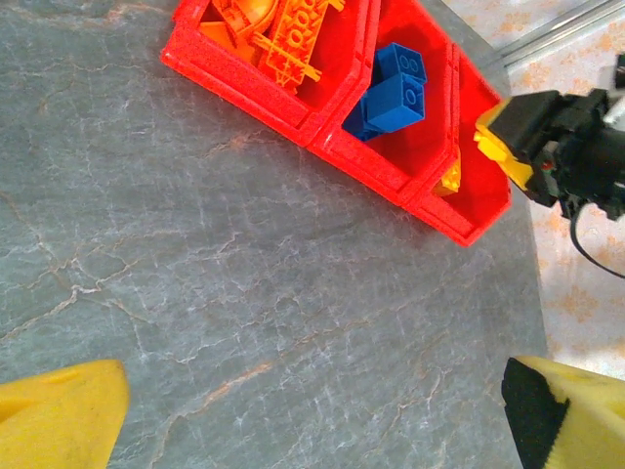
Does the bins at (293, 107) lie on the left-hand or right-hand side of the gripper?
left
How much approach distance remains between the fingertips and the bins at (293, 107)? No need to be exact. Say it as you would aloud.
two hundred twenty-four millimetres
